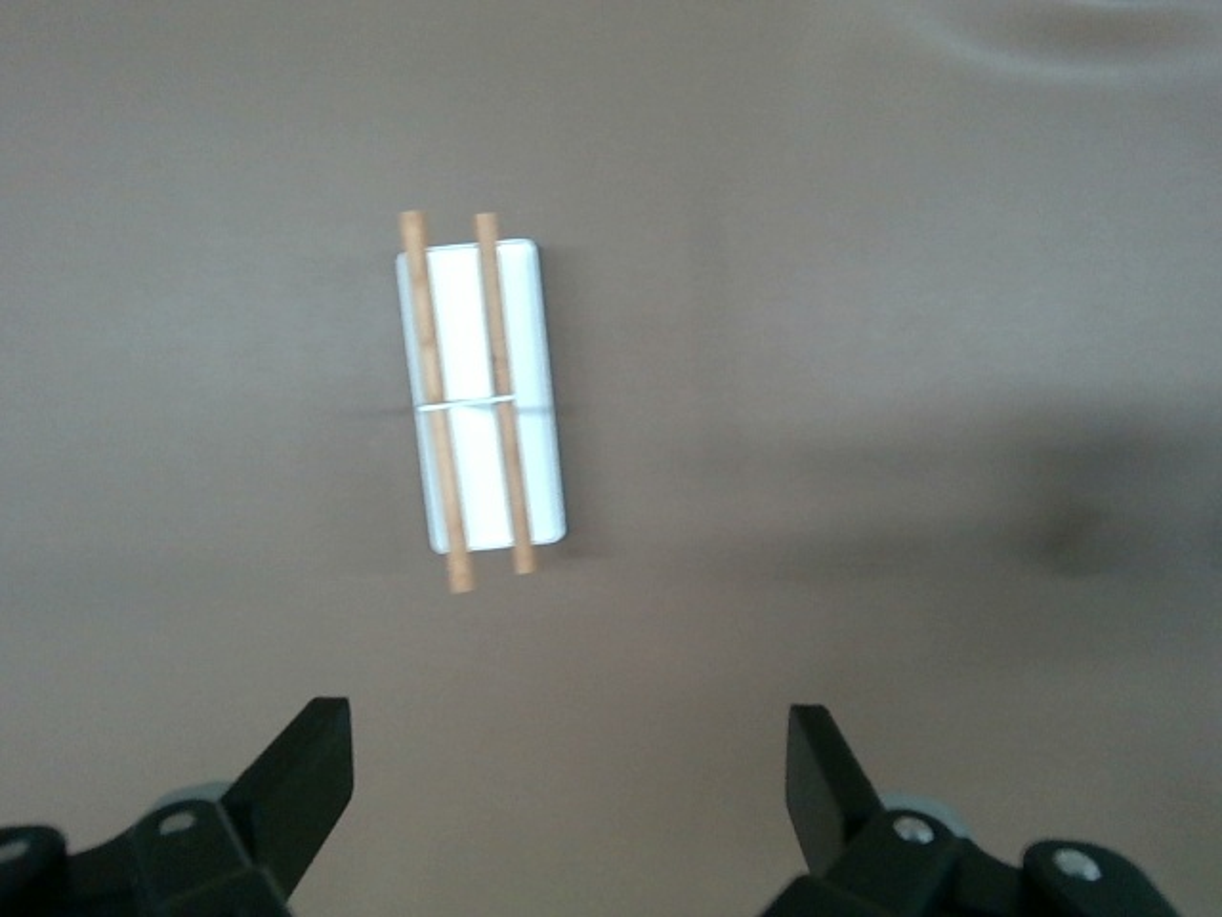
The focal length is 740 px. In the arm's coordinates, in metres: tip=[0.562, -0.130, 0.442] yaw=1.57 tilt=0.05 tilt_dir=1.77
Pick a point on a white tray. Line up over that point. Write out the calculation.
White tray: pixel (545, 383)
Where the gripper would land: (576, 502)
Offset right in the picture ≈ -0.023 m
Offset up in the picture ≈ 0.096 m
Picture right, in the arm's axes = (cos(yaw), sin(yaw)) = (cos(1.57), sin(1.57)) = (0.001, 1.000)
Picture up, in the arm's axes = (-sin(yaw), cos(yaw)) = (-1.000, 0.001)
Move = offset right * picture right + offset up * picture up = -0.023 * (0.001, 1.000) + 0.096 * (-1.000, 0.001) = (-0.096, -0.023) m
Goal = tip + move = (0.562, -0.130) + (-0.096, -0.023) = (0.466, -0.153) m
Distance to move = sqrt((-0.096)^2 + (-0.023)^2) = 0.099 m
Already lined up (within 0.02 m)? 0.099 >= 0.02, so no
